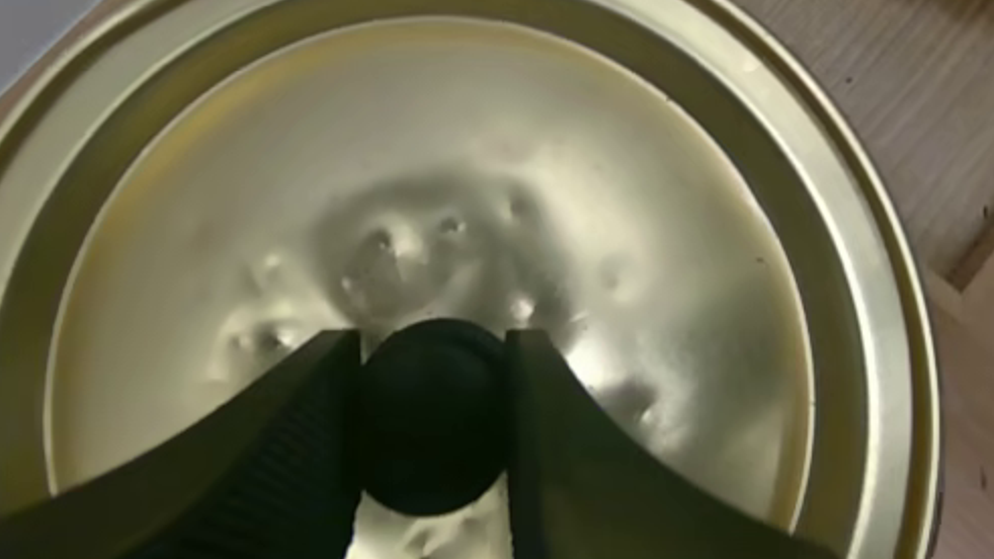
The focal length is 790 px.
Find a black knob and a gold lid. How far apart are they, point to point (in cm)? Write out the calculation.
Black knob: at (432, 438), depth ≈ 11.3 cm
Gold lid: at (464, 148), depth ≈ 14.3 cm
Offset in the image plane ≈ 4.2 cm
Depth offset = 14.3 - 11.3 = 3.0 cm
Straight-line distance = √(offset in the image plane² + depth offset²) = √(4.2² + 3.0²) = 5.2 cm
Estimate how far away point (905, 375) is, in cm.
13.2
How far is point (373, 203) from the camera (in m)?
0.14
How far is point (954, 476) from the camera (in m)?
0.26
